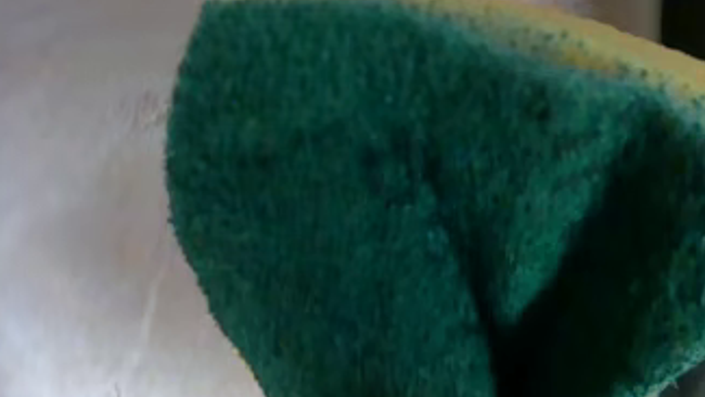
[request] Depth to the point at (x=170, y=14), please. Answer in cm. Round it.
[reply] 16 centimeters
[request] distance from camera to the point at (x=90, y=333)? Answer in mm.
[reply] 170 millimeters
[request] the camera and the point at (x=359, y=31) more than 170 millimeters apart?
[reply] No
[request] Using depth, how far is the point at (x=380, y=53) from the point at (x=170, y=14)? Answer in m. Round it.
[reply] 0.09 meters
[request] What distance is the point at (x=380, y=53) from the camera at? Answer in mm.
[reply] 87 millimeters
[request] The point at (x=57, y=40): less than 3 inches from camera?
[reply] No
